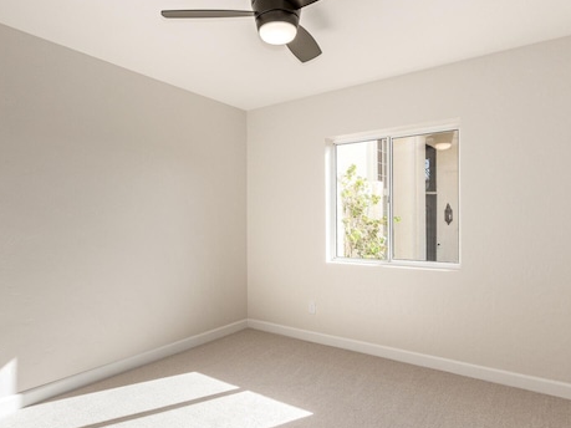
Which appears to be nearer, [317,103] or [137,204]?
[137,204]

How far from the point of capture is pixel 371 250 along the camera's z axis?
3841 millimetres

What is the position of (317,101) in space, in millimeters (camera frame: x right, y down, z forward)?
(327, -1141, 3837)

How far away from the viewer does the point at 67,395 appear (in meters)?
2.66

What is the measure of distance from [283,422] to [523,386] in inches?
71.1

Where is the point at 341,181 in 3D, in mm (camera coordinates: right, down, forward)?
(592, -347, 3986)

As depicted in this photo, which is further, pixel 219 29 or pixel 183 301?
pixel 183 301

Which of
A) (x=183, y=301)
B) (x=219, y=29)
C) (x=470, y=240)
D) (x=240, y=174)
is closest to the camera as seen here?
(x=219, y=29)

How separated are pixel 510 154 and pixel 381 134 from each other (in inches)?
43.8

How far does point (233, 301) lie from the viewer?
4.17 meters

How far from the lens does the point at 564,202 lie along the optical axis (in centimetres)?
261

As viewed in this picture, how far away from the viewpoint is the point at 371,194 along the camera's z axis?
3950 millimetres

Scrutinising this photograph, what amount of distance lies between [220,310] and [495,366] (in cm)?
258

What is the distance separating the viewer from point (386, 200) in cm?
369

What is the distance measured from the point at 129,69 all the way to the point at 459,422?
3571 mm

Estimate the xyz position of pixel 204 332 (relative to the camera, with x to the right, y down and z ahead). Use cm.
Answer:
(-83, 122, 380)

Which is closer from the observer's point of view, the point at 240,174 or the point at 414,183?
the point at 414,183

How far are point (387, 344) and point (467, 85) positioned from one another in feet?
7.52

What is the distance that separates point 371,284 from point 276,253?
44.2 inches

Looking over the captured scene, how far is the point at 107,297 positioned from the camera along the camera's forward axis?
3.00 m

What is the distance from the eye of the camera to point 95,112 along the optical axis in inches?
117

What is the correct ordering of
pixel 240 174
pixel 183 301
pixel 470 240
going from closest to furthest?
pixel 470 240, pixel 183 301, pixel 240 174

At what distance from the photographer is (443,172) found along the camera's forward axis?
3.44 m
